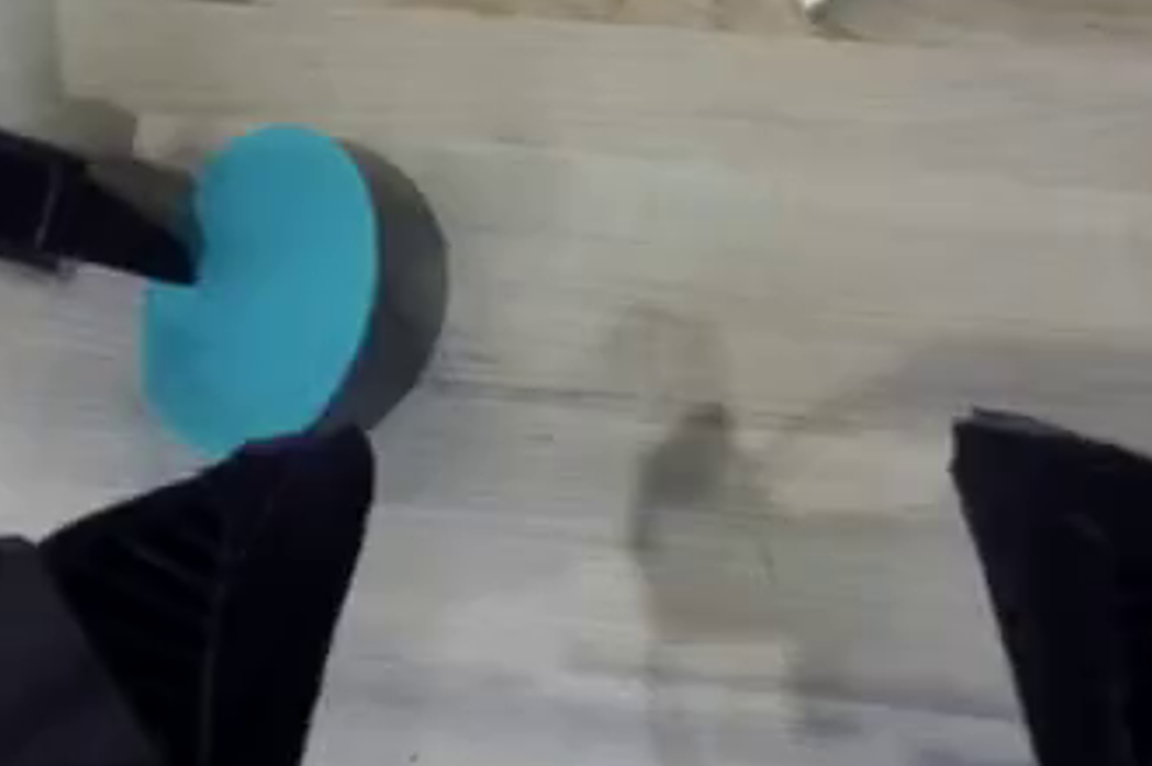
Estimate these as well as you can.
Q: Along the viewing direction, how far away is the light blue plate near (x=253, y=337) in centimetres?
A: 43.4 centimetres
Q: How much does the light blue plate near (x=253, y=337) measure along its longest side in centimetres?
A: 11.4 centimetres
